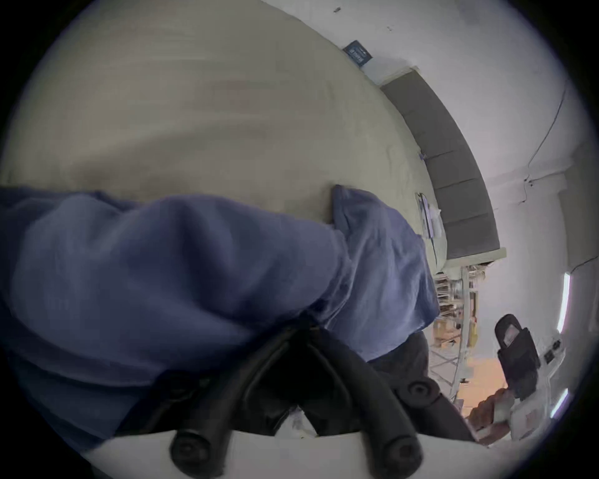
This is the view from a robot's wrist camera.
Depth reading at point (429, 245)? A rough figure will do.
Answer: Around 0.46 meters.
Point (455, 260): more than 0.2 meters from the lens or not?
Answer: Yes.
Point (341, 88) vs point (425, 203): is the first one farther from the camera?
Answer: No.
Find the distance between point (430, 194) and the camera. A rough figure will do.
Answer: Around 0.59 meters.
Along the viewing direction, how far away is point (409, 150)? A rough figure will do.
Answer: Around 0.53 meters.
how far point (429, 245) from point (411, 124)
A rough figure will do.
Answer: Around 0.68 meters.
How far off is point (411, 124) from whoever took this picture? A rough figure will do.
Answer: Around 0.67 meters.
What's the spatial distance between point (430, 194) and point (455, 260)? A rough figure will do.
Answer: Around 0.32 meters.
